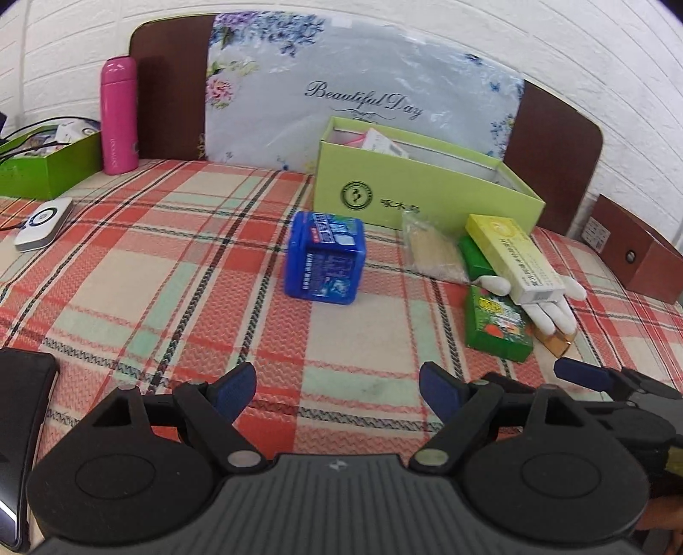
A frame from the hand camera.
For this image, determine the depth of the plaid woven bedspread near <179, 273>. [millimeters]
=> 247 millimeters
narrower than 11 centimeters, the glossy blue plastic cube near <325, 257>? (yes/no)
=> yes
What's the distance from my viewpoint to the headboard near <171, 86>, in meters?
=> 0.379 meters
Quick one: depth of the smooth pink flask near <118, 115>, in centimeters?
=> 34.5 centimeters
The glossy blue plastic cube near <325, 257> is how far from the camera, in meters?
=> 0.224 meters
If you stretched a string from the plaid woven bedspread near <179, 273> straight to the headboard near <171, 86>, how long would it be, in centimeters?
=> 36.2 centimeters
